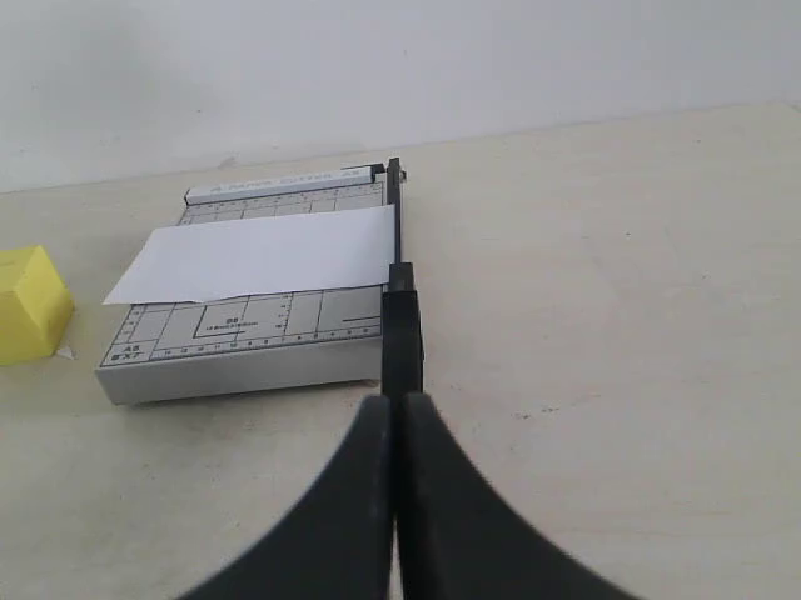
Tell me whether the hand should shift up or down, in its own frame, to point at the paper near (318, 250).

Down.

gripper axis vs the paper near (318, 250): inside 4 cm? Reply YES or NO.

NO.

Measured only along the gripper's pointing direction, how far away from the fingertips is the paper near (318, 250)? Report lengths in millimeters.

326 mm.

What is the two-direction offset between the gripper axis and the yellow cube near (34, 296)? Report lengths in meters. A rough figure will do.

Left 0.26 m and down 0.10 m.

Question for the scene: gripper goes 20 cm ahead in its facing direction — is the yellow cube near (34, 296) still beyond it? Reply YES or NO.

YES.

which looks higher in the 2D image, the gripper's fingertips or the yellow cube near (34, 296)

The yellow cube near (34, 296).

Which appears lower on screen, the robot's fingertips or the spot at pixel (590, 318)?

The robot's fingertips.

